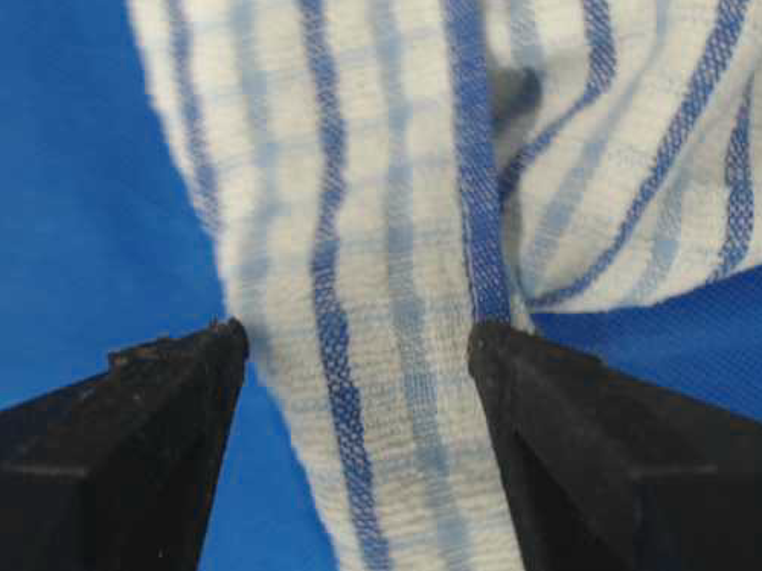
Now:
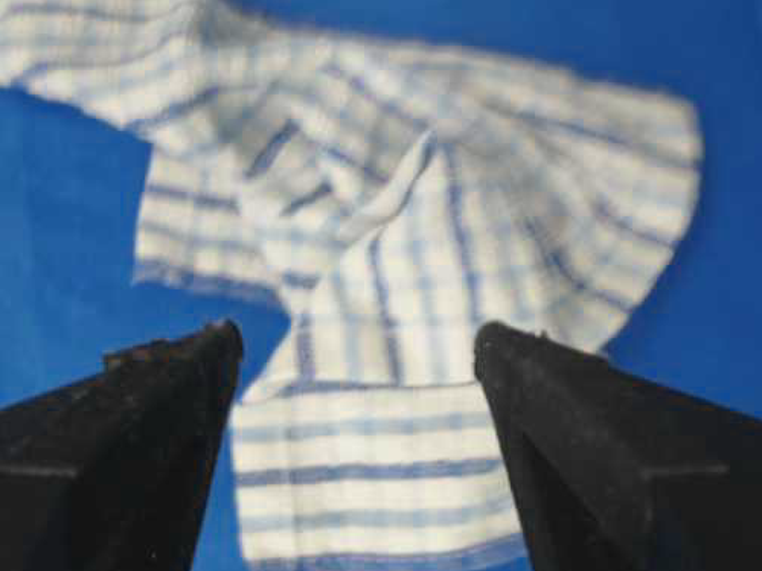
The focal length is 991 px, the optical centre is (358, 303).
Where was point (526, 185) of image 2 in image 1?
out of view
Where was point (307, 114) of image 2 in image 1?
out of view
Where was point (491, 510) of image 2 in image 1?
hidden
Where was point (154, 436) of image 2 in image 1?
on the gripper
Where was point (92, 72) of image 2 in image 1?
out of view
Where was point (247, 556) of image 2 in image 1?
hidden
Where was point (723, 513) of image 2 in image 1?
on the gripper
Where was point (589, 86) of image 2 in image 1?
out of view
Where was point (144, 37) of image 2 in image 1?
out of view
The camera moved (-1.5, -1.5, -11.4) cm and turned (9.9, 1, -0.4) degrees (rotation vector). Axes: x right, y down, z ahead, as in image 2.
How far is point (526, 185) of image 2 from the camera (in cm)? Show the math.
Match in image 1: out of view, so can't triangulate
Depth by eye ≈ 32.8 cm
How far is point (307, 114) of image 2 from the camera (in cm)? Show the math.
Match in image 1: out of view, so can't triangulate
Depth by eye ≈ 32.6 cm
